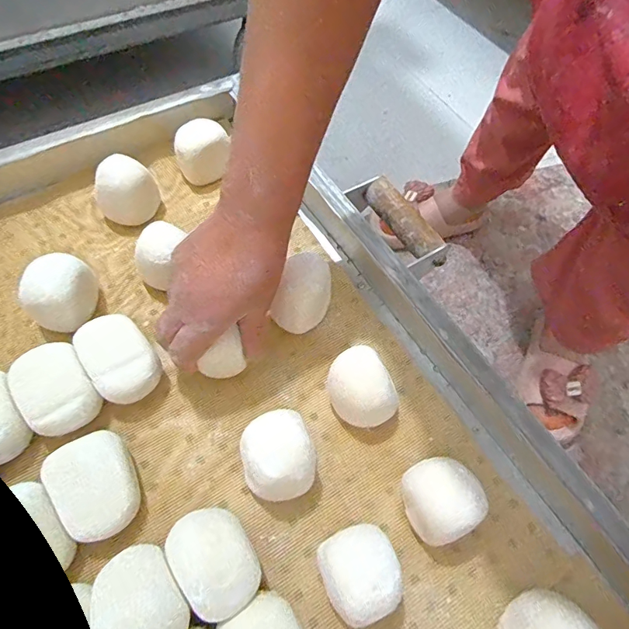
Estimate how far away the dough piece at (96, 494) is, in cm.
32.4
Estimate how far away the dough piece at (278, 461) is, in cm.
33.5
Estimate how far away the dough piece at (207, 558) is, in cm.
30.4
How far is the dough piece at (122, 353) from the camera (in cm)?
36.9
